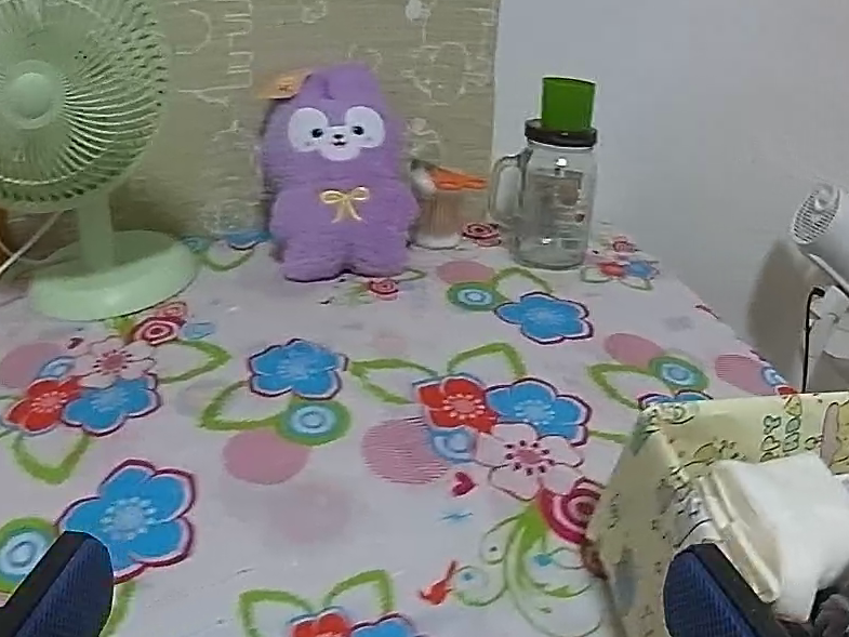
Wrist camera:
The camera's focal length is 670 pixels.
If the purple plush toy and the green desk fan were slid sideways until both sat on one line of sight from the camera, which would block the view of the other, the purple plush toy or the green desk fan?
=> The green desk fan.
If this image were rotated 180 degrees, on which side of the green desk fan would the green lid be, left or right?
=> Left.
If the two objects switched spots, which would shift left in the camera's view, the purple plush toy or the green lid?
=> The green lid.
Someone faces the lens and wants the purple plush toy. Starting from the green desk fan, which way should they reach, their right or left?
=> Left.
